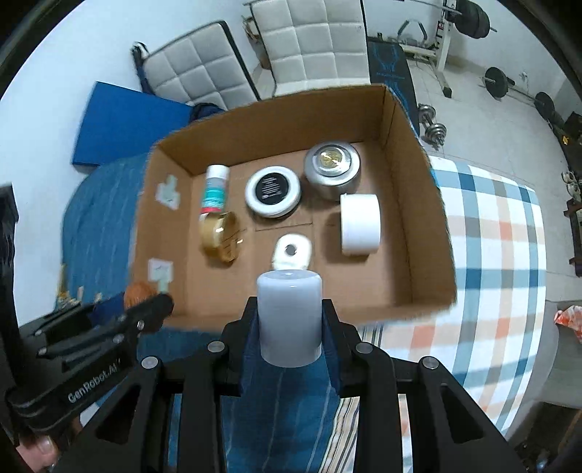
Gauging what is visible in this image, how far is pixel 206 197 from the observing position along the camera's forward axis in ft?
0.924

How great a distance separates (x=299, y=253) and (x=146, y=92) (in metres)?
0.807

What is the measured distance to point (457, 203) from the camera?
9.14 inches

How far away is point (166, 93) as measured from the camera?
0.598 m

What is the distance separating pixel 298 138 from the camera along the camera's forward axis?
0.888 feet

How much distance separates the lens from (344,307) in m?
0.240

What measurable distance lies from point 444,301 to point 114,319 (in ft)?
0.741

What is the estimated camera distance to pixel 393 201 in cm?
25.1

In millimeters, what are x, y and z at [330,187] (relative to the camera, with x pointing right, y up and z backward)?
(43, 64, -230)

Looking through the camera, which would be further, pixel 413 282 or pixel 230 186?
pixel 230 186

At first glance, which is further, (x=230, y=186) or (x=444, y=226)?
(x=230, y=186)

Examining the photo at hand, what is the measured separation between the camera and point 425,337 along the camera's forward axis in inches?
8.42

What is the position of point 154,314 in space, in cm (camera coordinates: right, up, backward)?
(-8.6, -4.3, -12.1)

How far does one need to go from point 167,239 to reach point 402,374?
0.296m

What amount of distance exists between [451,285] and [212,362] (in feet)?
0.542

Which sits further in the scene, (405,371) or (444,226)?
(444,226)

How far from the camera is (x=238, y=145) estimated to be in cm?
27.5

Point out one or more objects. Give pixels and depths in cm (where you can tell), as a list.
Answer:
- checked blanket (502, 247)
- pale grey cylinder (290, 317): 10.2 cm
- blue mat (124, 120): 46.4 cm
